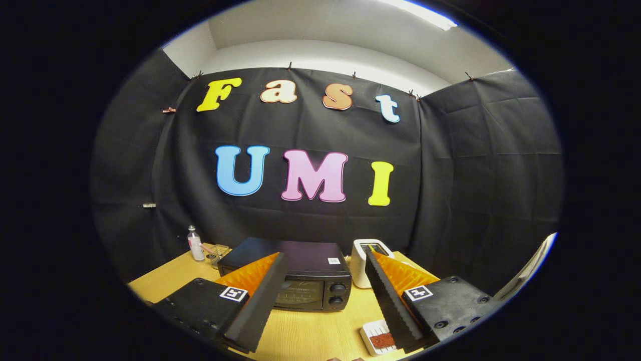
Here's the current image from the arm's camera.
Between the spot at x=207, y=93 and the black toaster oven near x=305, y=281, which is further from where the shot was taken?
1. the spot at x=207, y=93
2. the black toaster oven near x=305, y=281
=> 1
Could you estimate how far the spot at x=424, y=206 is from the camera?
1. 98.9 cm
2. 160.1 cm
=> 1
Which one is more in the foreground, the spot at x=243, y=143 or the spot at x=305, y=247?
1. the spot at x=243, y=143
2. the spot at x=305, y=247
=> 2
